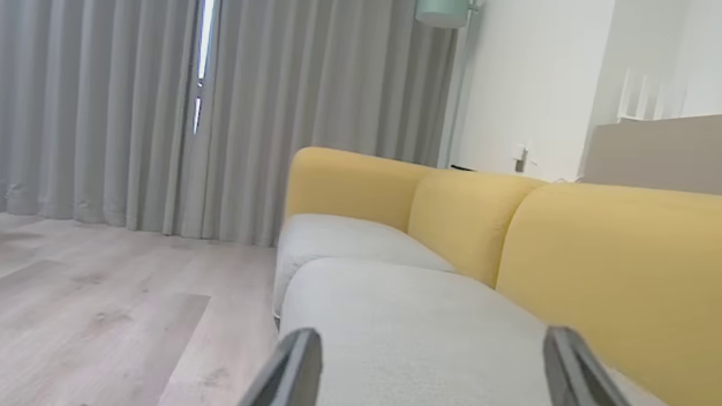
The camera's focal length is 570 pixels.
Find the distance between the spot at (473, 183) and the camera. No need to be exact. Roughly 202 centimeters.
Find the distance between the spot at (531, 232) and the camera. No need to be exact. Roughly 150 centimeters.
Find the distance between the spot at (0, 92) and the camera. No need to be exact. Roughly 343 centimeters.
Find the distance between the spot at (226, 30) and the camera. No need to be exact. Roughly 357 centimeters.
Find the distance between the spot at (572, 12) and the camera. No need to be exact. Roughly 216 centimeters.
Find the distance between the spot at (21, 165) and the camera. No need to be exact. Roughly 346 centimeters.
